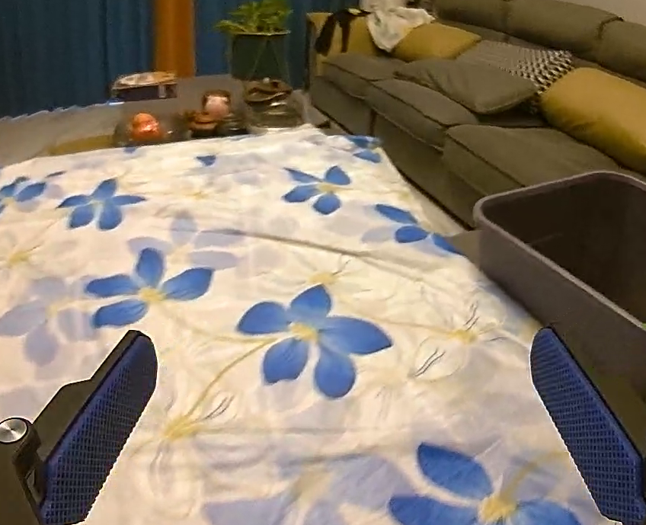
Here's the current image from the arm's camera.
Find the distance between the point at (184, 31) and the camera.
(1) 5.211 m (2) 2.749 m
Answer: 2
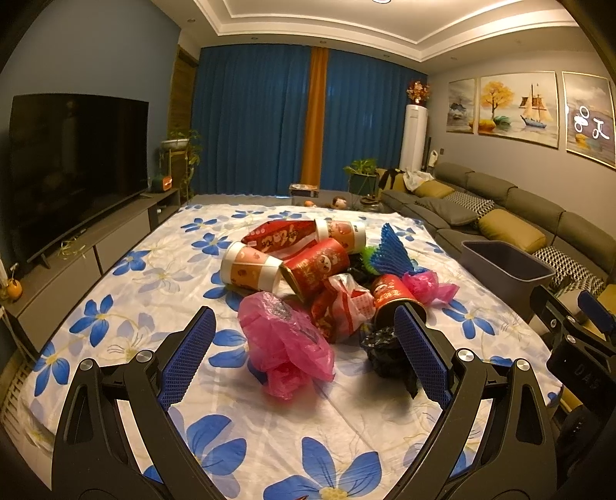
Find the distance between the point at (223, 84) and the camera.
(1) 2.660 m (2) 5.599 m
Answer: 1
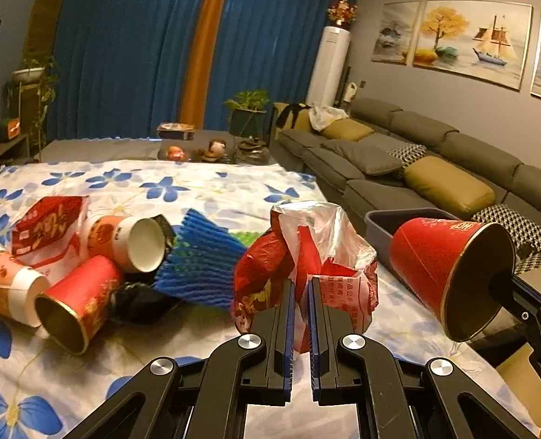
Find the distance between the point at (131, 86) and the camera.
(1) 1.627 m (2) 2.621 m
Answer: 2
